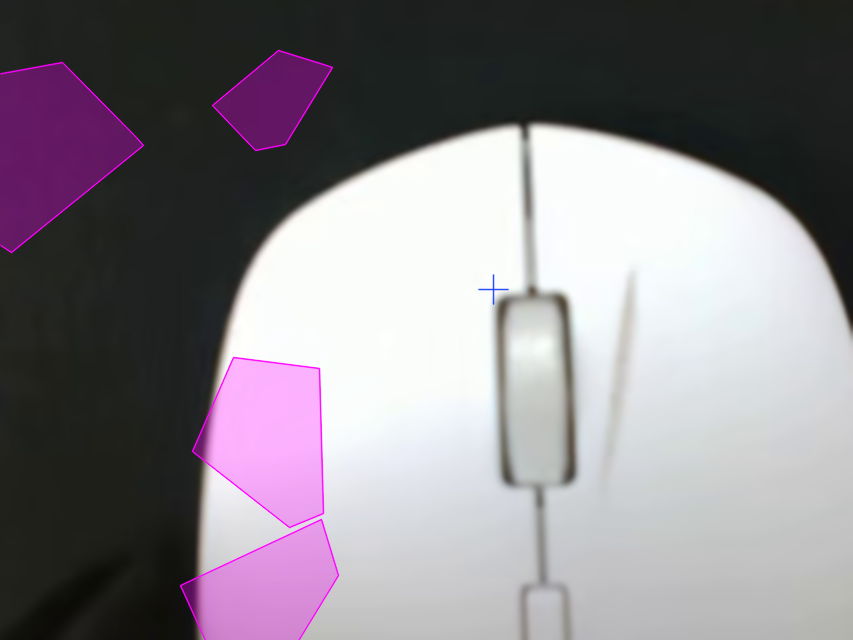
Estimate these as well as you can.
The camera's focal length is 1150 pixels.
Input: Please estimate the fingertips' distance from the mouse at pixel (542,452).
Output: around 3.1 cm
